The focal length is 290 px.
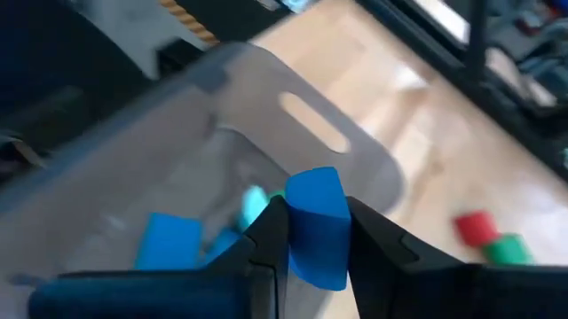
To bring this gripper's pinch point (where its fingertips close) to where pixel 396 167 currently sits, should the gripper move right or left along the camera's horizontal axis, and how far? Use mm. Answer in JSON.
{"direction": "right", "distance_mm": 57}

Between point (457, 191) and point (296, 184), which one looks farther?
point (457, 191)

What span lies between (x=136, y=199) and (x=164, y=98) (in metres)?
0.083

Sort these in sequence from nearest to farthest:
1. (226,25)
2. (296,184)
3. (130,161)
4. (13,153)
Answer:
(296,184) < (13,153) < (130,161) < (226,25)

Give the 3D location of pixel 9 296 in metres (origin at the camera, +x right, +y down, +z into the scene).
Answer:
(-0.142, 0.070, 0.147)

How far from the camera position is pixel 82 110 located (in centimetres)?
17.5

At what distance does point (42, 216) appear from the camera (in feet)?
0.543

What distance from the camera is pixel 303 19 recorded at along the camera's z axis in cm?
33.7

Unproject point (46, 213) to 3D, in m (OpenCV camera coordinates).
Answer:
(-0.141, 0.031, 0.167)

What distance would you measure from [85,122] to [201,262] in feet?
0.378

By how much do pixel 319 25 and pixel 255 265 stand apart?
1.126 ft

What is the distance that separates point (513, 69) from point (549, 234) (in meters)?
0.271

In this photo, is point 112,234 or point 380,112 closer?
point 112,234

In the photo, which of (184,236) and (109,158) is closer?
(184,236)

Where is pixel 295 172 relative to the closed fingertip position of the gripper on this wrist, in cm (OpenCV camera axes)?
(-0.2, -0.9, 13.4)

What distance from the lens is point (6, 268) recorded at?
15.1cm

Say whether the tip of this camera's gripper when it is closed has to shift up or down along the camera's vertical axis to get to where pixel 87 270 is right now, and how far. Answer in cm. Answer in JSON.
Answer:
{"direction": "down", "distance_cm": 4.5}

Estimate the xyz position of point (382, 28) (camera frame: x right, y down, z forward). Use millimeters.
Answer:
(134, -184, 397)

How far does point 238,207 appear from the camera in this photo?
8.40 inches

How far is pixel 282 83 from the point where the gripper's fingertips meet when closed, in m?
0.106

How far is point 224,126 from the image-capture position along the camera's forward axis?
23.6 cm

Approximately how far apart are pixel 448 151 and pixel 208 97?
27.6 cm

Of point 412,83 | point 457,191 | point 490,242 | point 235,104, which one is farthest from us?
point 412,83

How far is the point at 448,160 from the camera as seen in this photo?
329 millimetres

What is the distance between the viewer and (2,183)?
14.9 centimetres

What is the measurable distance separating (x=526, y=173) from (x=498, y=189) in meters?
0.077

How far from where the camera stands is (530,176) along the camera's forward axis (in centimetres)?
37.9
